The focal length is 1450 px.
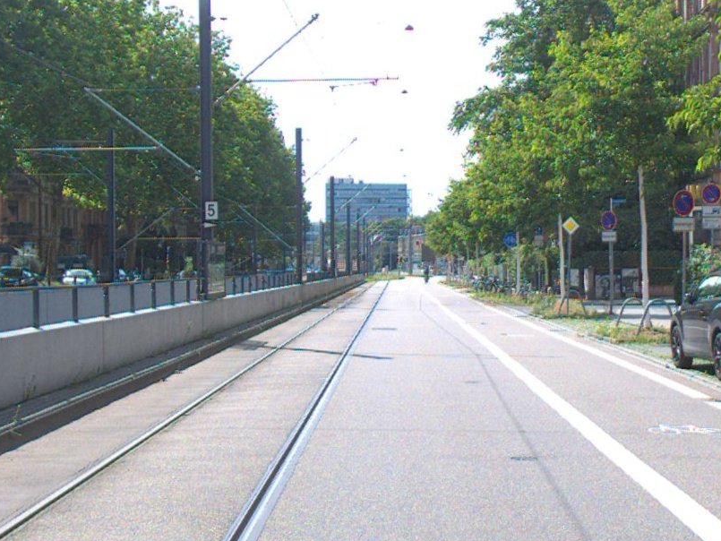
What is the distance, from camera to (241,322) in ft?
120

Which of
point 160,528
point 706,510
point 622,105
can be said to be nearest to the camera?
point 160,528

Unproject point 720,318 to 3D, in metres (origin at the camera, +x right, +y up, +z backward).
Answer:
(5.02, -0.63, -19.93)

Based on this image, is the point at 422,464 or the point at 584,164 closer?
the point at 422,464

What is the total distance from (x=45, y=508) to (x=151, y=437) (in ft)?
13.5

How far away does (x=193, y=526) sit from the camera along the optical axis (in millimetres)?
8810

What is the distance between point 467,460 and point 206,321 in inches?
724

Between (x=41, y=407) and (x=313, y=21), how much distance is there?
57.7 feet

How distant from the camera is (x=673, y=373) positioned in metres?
21.8

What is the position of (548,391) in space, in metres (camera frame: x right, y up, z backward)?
(2.43, -1.50, -18.61)

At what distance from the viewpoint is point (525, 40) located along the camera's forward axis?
7308 centimetres

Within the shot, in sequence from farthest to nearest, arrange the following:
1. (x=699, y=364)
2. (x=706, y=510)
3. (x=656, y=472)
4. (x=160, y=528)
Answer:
(x=699, y=364)
(x=656, y=472)
(x=706, y=510)
(x=160, y=528)

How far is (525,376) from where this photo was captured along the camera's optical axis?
21252 mm

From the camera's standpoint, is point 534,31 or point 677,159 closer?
point 677,159

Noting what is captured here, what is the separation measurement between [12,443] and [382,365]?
37.0 ft

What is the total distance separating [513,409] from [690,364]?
7566 mm

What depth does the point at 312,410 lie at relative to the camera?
15.9 m

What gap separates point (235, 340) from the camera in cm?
3045

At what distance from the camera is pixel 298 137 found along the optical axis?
61545mm

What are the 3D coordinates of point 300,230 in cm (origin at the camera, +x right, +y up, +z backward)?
(-255, 160, -6156)

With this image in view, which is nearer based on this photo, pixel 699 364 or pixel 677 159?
pixel 699 364

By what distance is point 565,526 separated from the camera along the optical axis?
8829 millimetres

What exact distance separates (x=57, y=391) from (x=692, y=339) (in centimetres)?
1002
